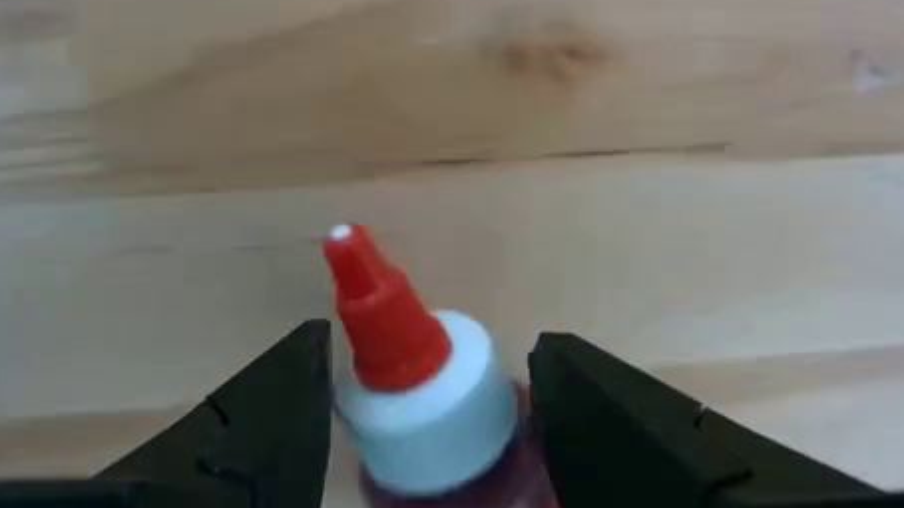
> I want to touch the red cap. How should I move, in my own frame (cm)?
Go 0.7 cm to the left, 0.8 cm up and 1.1 cm back.
> How far do the arm's fingertips sit from the red-capped food coloring bottle (cm)?
I estimate 1.4 cm.
